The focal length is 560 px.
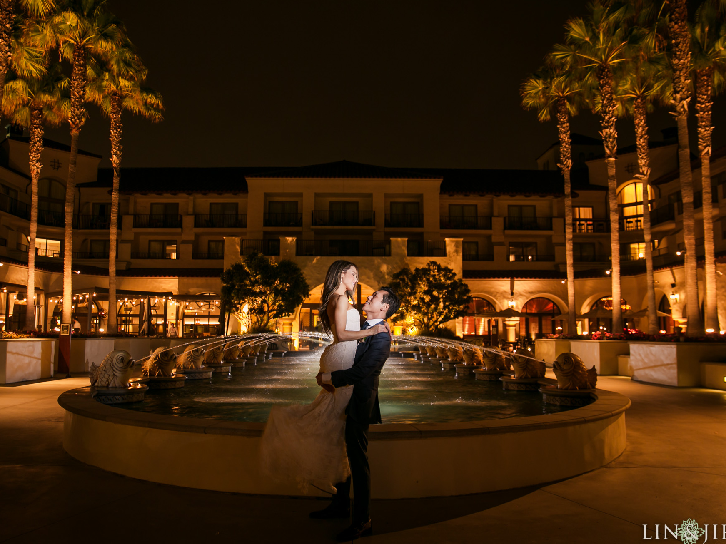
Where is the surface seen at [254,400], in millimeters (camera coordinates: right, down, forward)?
(-1931, 2291, 9998)

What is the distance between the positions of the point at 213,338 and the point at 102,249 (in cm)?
2721

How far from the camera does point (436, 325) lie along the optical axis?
31922mm

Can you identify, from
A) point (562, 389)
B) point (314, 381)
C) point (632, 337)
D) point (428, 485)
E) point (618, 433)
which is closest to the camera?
point (428, 485)

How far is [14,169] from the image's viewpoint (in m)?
42.8

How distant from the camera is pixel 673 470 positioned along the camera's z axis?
21.7 ft

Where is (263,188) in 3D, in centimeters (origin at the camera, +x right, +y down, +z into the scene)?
(-741, -621, 4193)

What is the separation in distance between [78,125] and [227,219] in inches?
844

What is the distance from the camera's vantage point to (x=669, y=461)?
7032mm

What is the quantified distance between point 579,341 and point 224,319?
21939mm

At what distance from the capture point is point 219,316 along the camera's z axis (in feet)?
128

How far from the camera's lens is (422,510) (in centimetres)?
506

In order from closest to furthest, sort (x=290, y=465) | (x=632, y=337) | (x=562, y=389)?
(x=290, y=465) < (x=562, y=389) < (x=632, y=337)

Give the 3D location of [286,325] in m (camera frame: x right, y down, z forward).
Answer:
(-4.80, 3.38, 35.36)

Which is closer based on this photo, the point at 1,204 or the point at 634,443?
the point at 634,443

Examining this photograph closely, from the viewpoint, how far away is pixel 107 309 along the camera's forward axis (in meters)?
37.8

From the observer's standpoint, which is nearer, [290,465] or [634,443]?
[290,465]

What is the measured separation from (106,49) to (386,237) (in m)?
23.8

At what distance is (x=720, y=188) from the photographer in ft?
110

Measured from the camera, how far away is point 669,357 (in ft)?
53.4

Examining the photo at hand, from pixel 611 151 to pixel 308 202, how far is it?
73.9 ft

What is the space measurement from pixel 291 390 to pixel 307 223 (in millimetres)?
30569

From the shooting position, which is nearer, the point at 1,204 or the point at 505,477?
the point at 505,477
